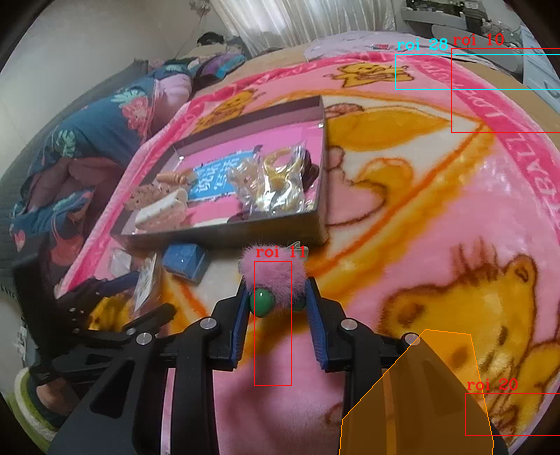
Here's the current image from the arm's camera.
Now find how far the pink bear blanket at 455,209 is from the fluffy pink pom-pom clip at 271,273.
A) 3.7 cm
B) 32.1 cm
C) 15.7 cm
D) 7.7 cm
C

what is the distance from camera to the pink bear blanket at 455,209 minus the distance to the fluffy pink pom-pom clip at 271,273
2.4 cm

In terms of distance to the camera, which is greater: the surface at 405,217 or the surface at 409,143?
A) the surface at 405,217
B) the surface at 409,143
B

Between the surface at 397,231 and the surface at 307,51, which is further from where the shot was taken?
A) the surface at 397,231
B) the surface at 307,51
B

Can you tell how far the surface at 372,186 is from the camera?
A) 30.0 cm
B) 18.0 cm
B

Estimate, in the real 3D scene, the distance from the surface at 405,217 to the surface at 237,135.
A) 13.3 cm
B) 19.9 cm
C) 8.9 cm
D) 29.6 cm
D

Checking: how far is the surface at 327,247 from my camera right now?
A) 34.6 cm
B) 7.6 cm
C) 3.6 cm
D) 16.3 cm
D

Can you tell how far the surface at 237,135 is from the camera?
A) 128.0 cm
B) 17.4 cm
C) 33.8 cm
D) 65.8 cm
C

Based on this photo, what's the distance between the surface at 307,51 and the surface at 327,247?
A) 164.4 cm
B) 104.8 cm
B

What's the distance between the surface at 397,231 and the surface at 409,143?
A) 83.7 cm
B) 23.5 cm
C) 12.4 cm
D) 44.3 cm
C

